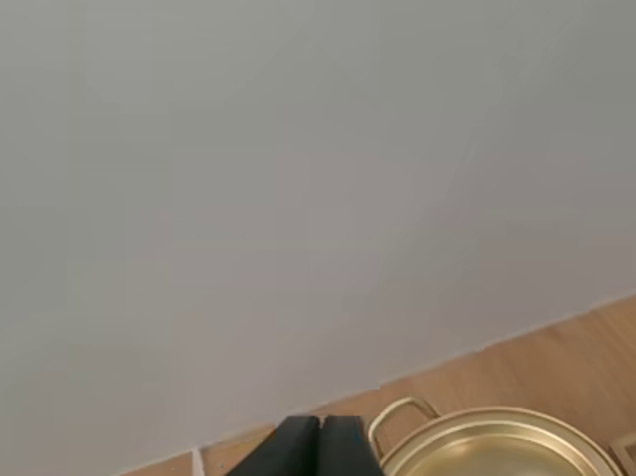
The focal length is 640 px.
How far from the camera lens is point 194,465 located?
0.560 m

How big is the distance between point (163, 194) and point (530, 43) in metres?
0.258

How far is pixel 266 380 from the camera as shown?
21.41 inches

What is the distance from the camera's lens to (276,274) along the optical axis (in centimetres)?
48.1

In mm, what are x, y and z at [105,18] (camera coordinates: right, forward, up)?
(-112, 361, 117)

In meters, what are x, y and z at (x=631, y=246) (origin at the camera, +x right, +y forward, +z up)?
(0.274, 0.528, -0.007)

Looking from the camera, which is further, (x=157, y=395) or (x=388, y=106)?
(x=157, y=395)

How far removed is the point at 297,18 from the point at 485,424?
0.286 metres

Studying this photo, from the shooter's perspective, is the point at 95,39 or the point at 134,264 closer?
the point at 95,39

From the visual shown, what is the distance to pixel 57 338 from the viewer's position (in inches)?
18.87

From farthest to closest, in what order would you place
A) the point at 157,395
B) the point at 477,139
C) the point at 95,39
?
1. the point at 157,395
2. the point at 477,139
3. the point at 95,39

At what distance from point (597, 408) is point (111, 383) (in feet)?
1.272

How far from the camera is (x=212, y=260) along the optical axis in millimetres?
464

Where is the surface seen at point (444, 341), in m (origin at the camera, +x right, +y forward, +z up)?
(0.113, 0.555, -0.093)

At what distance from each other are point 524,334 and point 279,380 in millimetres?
225

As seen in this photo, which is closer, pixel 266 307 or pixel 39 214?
pixel 39 214

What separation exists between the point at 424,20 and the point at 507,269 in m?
0.225

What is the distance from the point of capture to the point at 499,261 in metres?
0.512

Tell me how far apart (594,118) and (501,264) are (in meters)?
0.137

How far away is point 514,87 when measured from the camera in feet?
1.394

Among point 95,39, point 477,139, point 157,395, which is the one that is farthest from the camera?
point 157,395

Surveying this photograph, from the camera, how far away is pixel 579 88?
17.08 inches

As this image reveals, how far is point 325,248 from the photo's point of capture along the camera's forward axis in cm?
47.5
